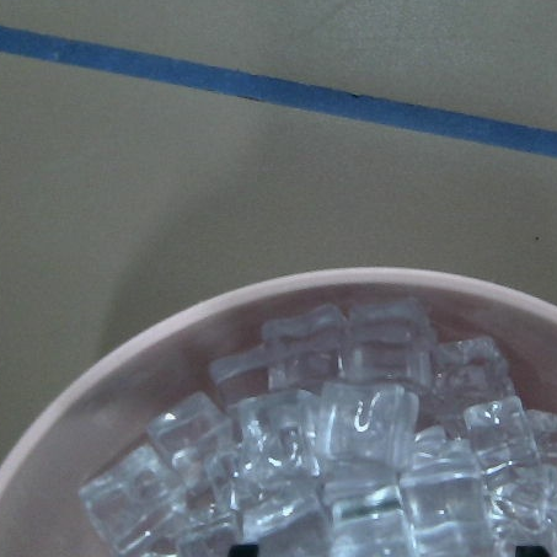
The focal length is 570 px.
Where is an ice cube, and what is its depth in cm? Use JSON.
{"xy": [391, 338], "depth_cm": 16.8}
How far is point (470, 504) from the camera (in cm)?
16.6
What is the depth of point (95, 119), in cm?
22.5
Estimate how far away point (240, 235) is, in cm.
22.6
